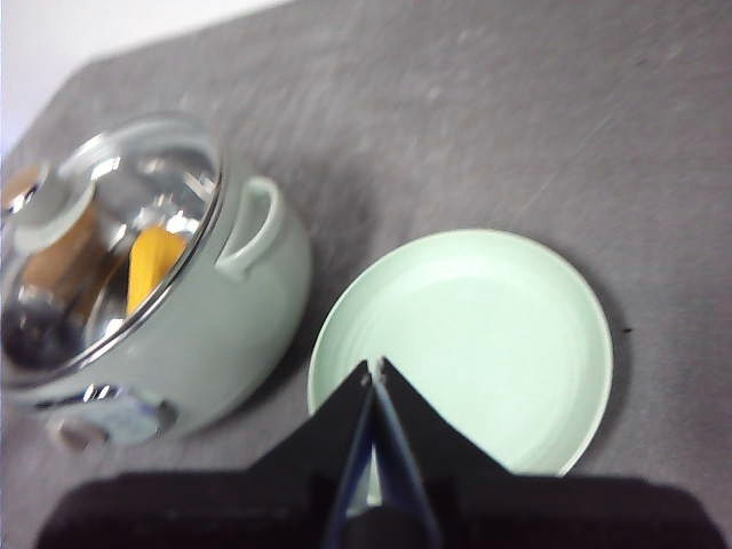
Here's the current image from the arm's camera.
* **closest to lens, the spot at (538,78) or the spot at (628,140):** the spot at (628,140)
* **depth order the spot at (342,207) vs the spot at (636,158) - farther:** the spot at (342,207)
* **farther from camera (the spot at (8,482) vs the spot at (112,100)):** the spot at (112,100)
* **the spot at (388,157) distance from viewpoint:** 496 millimeters
* **Distance (the spot at (538,78), the spot at (628,140)):** 115 millimeters
* **the spot at (8,482) distance from the spot at (636,158):** 611 millimeters
* **spatial distance the spot at (112,100) to the spot at (388,157):** 605 millimeters
